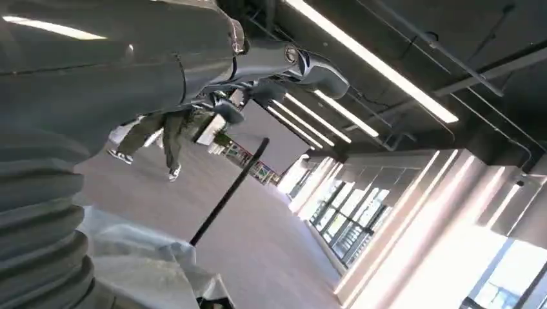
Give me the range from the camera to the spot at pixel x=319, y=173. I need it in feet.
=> 8.9 ft
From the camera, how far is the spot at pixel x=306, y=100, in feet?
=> 8.4 ft
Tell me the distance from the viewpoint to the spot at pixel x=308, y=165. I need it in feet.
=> 8.9 ft
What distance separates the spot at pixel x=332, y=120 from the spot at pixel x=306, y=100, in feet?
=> 1.1 ft
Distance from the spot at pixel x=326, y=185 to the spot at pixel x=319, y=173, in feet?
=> 0.4 ft
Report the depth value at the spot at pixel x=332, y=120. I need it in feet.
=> 8.7 ft
